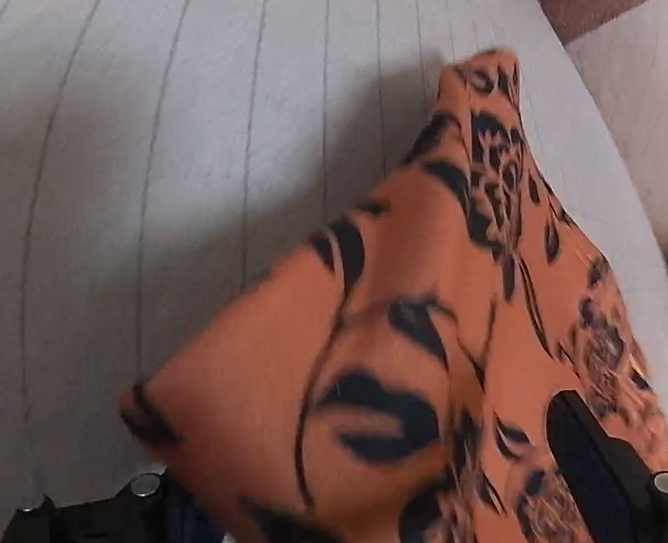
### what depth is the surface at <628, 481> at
about 0.063 metres

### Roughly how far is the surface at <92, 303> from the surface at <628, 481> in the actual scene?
about 0.133 metres

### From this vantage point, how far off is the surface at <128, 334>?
about 0.109 metres

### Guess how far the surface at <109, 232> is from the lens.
about 0.111 metres

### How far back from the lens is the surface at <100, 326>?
about 0.105 metres

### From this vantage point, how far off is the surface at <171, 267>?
about 0.121 metres

